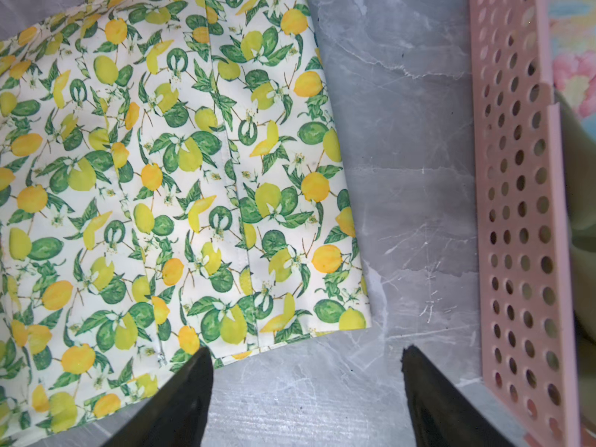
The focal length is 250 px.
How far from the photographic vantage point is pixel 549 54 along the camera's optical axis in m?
0.119

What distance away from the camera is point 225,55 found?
8.26 inches

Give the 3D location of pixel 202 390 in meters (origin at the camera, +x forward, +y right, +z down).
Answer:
(0.088, -0.032, 0.053)

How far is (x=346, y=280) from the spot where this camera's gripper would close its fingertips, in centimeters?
9.8

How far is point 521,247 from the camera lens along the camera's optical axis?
5.58 inches

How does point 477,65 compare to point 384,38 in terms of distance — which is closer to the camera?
point 477,65

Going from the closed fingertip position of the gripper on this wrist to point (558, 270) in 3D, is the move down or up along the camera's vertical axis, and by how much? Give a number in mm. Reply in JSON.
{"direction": "up", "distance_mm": 27}

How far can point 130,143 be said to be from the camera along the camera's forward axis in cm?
21.4

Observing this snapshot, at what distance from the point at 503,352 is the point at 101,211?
12.38 inches

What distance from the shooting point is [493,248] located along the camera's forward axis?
0.555 feet

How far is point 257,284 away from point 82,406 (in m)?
0.169

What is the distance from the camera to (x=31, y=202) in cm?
22.0

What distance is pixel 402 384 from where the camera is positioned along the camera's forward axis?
0.193m

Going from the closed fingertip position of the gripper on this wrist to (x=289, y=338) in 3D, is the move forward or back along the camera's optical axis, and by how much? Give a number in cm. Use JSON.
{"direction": "forward", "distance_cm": 9.6}

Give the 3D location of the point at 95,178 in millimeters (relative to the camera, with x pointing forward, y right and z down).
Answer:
(218, -170, -36)

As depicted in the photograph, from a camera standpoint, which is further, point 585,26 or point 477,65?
point 477,65

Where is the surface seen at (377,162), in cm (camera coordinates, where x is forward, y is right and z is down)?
(20.9, 6.8, -4.9)

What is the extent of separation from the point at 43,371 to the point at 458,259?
0.341 m

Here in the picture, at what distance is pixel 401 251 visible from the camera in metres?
0.201

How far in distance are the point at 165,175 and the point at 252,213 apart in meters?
0.077

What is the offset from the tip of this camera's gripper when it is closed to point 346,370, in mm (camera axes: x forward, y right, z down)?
(104, 36, 60)

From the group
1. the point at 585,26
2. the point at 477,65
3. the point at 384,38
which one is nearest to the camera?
the point at 585,26

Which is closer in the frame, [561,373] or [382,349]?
[561,373]

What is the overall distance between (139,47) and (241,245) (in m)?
0.181

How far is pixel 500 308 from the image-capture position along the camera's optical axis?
162 millimetres

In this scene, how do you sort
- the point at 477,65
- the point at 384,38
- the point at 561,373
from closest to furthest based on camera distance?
the point at 561,373
the point at 477,65
the point at 384,38

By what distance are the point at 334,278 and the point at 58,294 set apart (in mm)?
226
